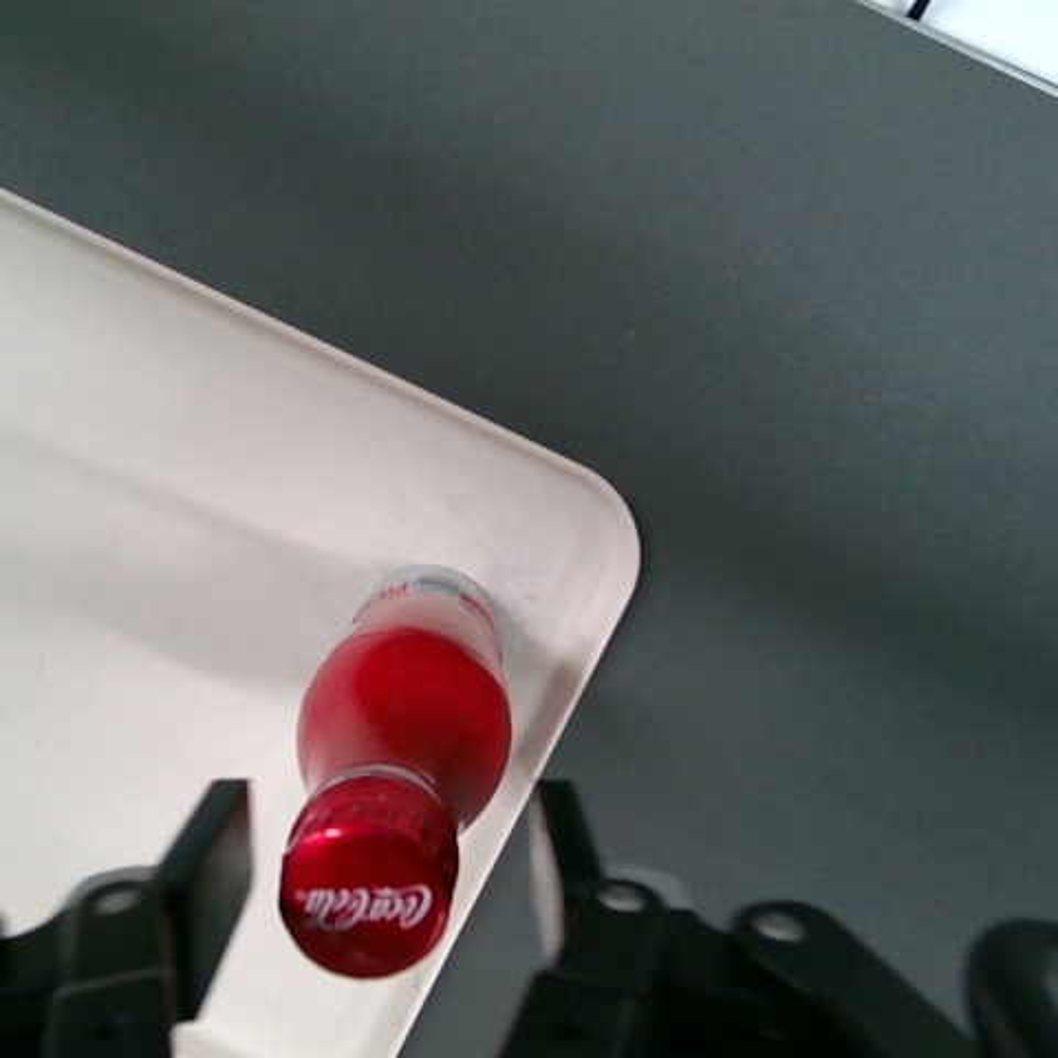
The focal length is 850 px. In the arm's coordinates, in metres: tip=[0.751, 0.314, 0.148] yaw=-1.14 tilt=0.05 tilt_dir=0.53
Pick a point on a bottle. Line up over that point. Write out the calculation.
Bottle: at (406, 715)
Where the gripper would land: (380, 821)
Error right in the image ≈ 0.004 m
Error up in the image ≈ 0.014 m
Image right, in the arm's axes = (cos(yaw), sin(yaw)) = (cos(-1.14), sin(-1.14)) = (0.418, -0.909)
Image up, in the arm's axes = (-sin(yaw), cos(yaw)) = (0.909, 0.418)
Move = error right × image right + error up × image up = 0.004 × (0.418, -0.909) + 0.014 × (0.909, 0.418) = (0.014, 0.002) m
Target = tip + move = (0.751, 0.314) + (0.014, 0.002) = (0.765, 0.316) m
Distance to move = √(0.014² + 0.002²) = 0.014 m
Lined up to begin with (within 0.02 m)? 0.014 < 0.02, so yes
